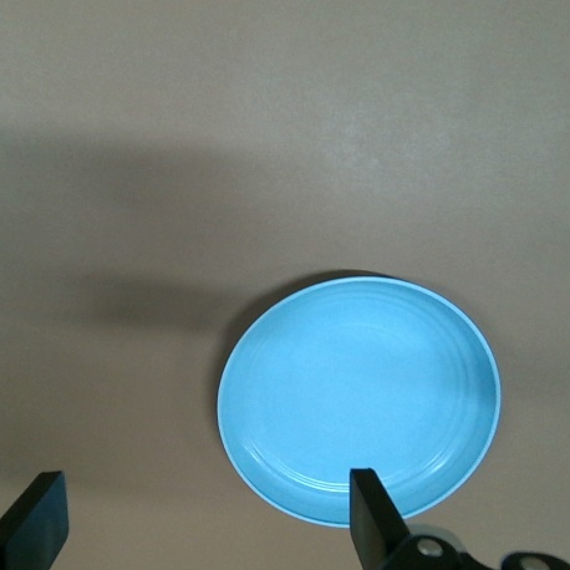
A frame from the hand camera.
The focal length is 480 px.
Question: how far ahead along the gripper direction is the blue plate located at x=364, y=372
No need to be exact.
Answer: In the gripper's forward direction, the gap from the tips to the blue plate located at x=364, y=372 measures 0.18 meters.

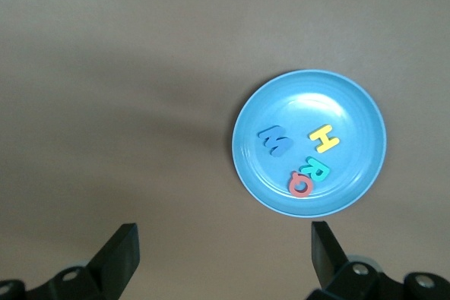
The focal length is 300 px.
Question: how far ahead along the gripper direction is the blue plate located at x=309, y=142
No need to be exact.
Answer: In the gripper's forward direction, the gap from the tips to the blue plate located at x=309, y=142 measures 0.23 meters.

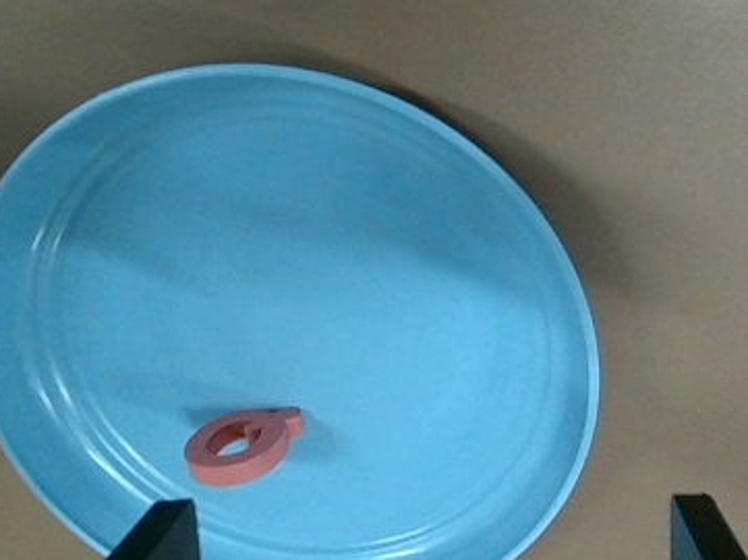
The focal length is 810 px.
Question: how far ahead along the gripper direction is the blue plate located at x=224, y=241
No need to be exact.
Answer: In the gripper's forward direction, the gap from the tips to the blue plate located at x=224, y=241 measures 0.09 meters.

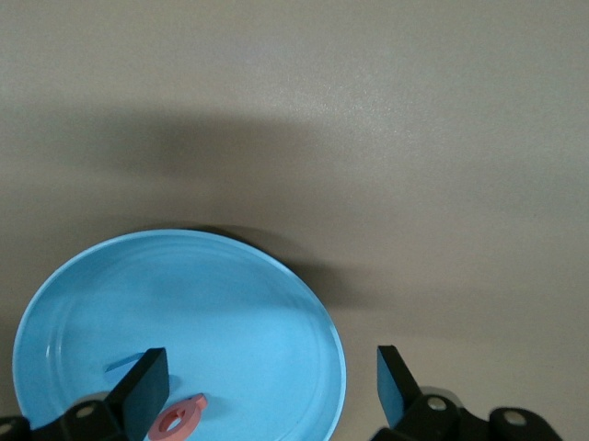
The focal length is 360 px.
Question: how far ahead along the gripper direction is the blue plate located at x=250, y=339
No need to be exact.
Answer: In the gripper's forward direction, the gap from the tips to the blue plate located at x=250, y=339 measures 0.06 meters.

